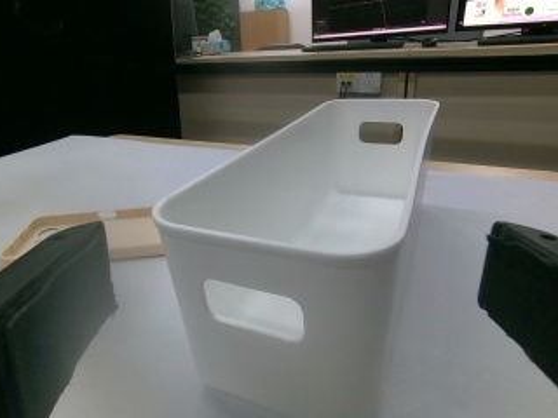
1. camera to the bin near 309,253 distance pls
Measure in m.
0.118
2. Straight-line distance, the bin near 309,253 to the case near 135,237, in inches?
10.1
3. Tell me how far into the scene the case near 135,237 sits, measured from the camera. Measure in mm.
333
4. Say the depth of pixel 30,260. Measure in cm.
6.8
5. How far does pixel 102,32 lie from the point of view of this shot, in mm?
1468
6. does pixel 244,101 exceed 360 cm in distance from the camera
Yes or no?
no
